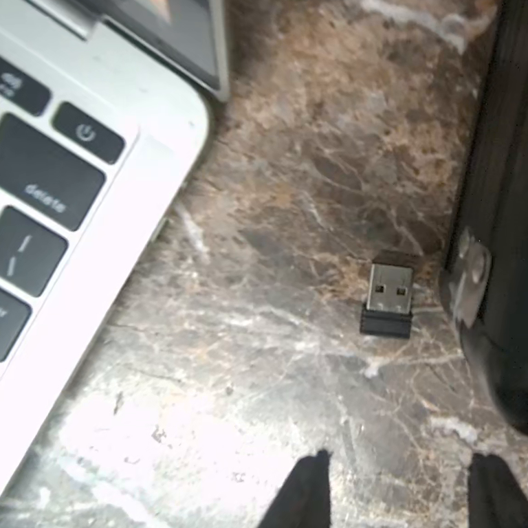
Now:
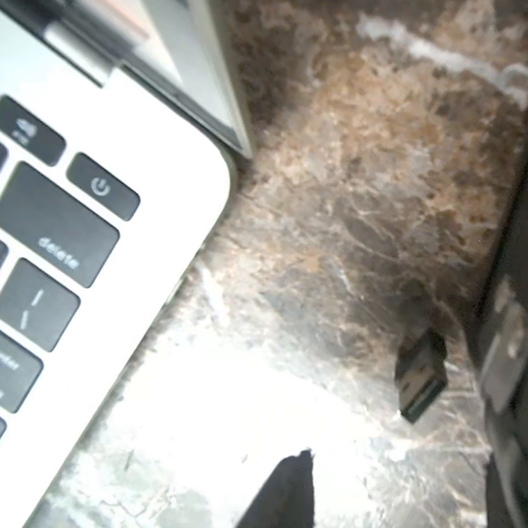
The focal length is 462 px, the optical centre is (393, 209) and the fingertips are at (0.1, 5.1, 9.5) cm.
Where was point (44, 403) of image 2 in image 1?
[32, 348]
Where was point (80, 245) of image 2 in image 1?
[66, 190]
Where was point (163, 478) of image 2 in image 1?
[152, 418]
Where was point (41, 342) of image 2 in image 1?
[29, 287]
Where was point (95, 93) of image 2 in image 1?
[78, 46]
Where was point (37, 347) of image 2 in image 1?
[24, 293]
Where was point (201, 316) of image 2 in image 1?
[182, 257]
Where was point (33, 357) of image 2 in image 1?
[21, 303]
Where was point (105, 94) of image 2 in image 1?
[88, 47]
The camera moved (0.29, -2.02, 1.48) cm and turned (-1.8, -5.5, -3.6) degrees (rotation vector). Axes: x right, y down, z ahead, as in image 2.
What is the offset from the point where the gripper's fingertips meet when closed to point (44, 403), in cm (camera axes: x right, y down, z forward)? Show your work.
In image 1: (32, 348)
Lens distortion: small
Without the rotation = (32, 348) rotated by (1.8, 5.5, 3.6) degrees = (94, 304)
Shift in y = 304 − 403 = -99 px
Pixels from centre = 304 − 209 = 95 px
Depth = (focal length × move down − pixels from centre × move ahead) / shift = (462 × (-2.02) − 95 × 1.48) / (-99) = (-933.24 − 140.6) / (-99) = -1073.84 / (-99) = 10.8 cm
Right of the camera ≈ -8.2 cm
Down from the camera ≈ 4.2 cm
From the fingertips = (right, down, depth) − fingertips = (-8.2, 4.2, 10.8) − (0.1, 5.1, 9.5) = (-8.3, -0.9, 1.3) cm
Is that point where the fingertips would close? no
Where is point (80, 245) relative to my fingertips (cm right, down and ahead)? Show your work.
In image 1: (66, 190)
Lens distortion: small
Without the rotation = (66, 190) rotated by (1.8, 5.5, 3.6) degrees = (130, 159)
Shift in y = 159 − 245 = -86 px
Pixels from centre = 159 − 209 = -50 px
Depth = (focal length × move down − pixels from centre × move ahead) / shift = (462 × (-2.02) − (-50) × 1.48) / (-86) = (-933.24 − (-74)) / (-86) = -859.24 / (-86) = 10.0 cm
Right of the camera = (x − centre x) × depth / focal length = (80 − 393) × 10.0 / 462 = -6.8 cm
Down from the camera = (y − centre y) × depth / focal length = (245 − 209) × 10.0 / 462 = 0.8 cm
From the fingertips = (right, down, depth) − fingertips = (-6.8, 0.8, 10.0) − (0.1, 5.1, 9.5) = (-6.9, -4.3, 0.5) cm
Is that point where the fingertips would close? no
